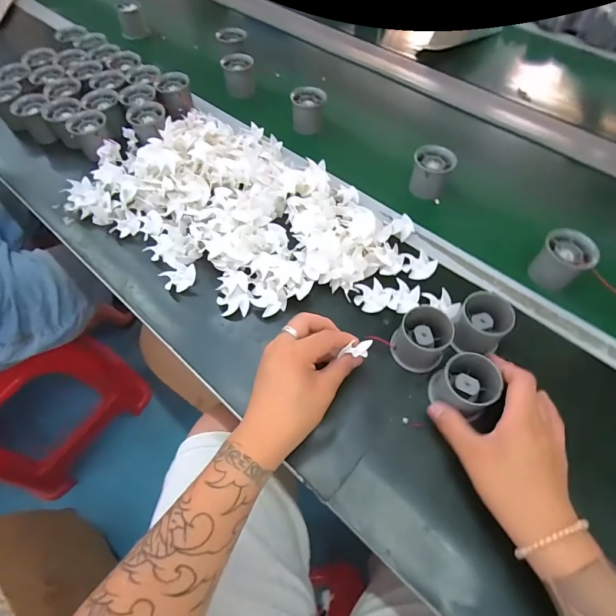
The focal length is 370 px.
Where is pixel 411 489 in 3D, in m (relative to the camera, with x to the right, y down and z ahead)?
(0.094, 0.164, 0.339)

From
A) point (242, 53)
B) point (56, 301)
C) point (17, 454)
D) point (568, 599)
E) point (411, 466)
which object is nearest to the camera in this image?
point (568, 599)

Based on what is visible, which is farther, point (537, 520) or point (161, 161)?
point (161, 161)

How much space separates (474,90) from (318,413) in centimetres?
70.5

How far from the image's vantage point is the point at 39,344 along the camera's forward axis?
69.8cm

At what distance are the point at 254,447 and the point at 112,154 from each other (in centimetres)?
47.5

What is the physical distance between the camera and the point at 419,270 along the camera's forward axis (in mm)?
459

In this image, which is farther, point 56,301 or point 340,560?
point 340,560

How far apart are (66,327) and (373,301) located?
637mm

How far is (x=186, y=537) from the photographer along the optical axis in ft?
0.939

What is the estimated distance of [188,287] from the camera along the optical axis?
1.485 feet

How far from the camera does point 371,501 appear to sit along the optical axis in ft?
1.100

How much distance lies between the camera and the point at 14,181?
2.745ft

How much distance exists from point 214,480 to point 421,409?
20.6cm

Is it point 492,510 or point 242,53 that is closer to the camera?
point 492,510

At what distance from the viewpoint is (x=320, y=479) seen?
1.147ft

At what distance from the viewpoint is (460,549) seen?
313 mm

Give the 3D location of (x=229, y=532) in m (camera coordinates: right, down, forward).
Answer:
(-0.063, 0.179, 0.298)

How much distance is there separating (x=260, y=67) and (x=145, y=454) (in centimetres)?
108.7

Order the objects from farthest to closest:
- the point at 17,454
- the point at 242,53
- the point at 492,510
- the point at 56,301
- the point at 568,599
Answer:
the point at 17,454 → the point at 56,301 → the point at 242,53 → the point at 492,510 → the point at 568,599

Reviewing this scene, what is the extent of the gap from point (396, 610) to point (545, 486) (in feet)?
0.878

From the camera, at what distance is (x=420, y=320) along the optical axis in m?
0.392

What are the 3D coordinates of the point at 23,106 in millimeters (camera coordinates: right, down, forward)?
(-435, -307, 571)
